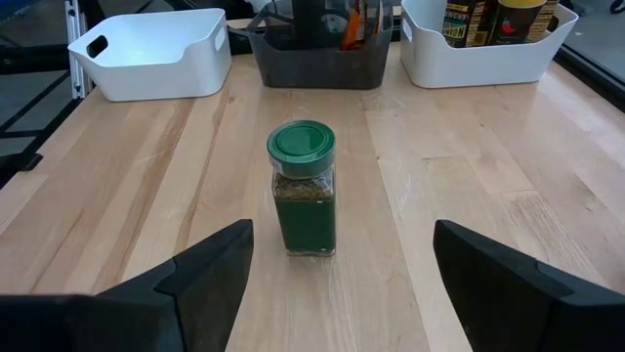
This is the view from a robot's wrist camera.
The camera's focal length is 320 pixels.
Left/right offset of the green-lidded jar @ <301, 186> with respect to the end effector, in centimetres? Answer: 1.9 cm to the left
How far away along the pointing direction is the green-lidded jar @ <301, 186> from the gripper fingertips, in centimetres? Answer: 9.6 cm
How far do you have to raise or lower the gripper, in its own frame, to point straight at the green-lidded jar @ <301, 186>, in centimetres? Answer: 2.2 cm down
